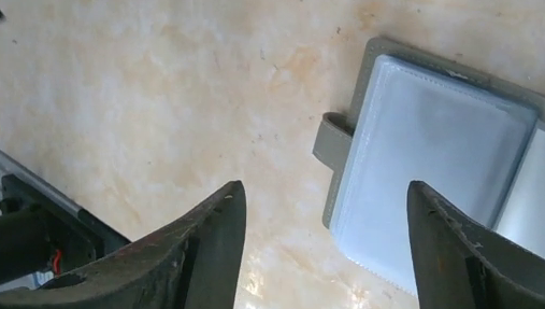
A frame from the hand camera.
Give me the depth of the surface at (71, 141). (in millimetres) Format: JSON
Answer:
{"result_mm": 447}
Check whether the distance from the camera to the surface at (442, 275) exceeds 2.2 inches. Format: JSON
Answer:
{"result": true}
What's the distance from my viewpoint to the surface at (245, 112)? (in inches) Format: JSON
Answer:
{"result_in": 11.0}
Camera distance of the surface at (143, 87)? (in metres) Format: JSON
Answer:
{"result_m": 0.350}
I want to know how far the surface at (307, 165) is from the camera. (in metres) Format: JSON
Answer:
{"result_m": 0.255}
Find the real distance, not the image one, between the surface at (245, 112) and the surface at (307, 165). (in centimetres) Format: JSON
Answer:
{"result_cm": 5.3}
